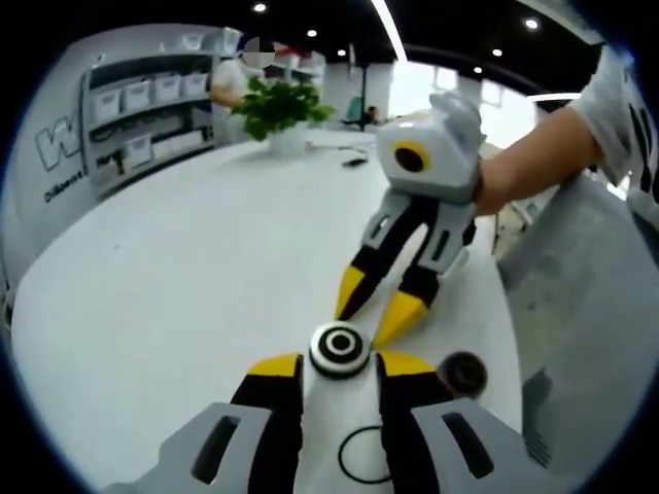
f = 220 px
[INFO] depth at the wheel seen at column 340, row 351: 13.6 centimeters
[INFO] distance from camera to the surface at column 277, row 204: 36.8 centimeters
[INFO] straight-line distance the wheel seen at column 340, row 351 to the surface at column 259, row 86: 83.9 centimeters
